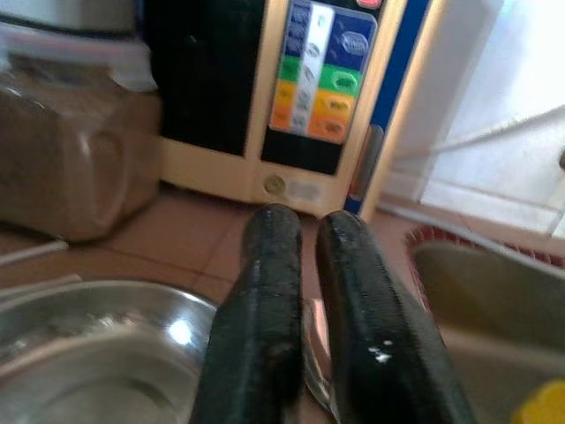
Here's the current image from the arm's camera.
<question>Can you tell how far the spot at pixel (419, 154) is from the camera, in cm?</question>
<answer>47.6 centimetres</answer>
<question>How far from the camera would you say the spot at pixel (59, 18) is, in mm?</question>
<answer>217 millimetres</answer>
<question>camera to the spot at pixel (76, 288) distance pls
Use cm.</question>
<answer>19.4 centimetres</answer>
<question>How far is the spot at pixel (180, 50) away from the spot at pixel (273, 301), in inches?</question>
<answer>11.3 inches</answer>
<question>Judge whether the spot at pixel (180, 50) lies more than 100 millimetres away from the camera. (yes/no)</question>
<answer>Yes</answer>
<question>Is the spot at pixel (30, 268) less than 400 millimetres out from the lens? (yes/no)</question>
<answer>Yes</answer>
